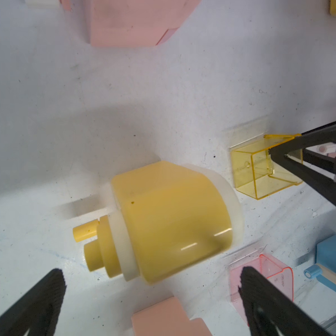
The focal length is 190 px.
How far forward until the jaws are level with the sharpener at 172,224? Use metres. 0.006 metres
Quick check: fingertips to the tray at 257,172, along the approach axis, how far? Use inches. 4.5 inches
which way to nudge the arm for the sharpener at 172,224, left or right right
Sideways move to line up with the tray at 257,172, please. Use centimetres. right by 12.3 centimetres
